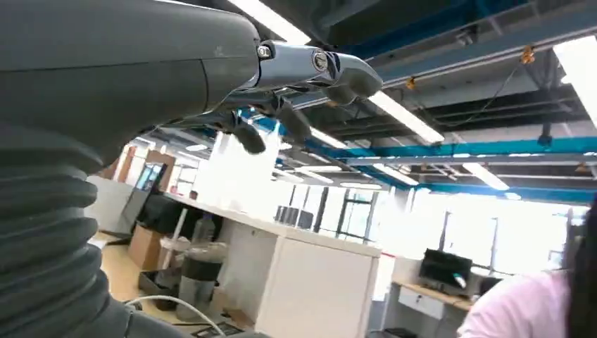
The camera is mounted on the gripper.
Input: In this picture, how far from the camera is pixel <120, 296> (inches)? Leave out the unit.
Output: 26.7
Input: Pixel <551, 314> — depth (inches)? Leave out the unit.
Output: 19.5
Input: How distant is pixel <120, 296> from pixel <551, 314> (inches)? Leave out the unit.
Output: 33.5
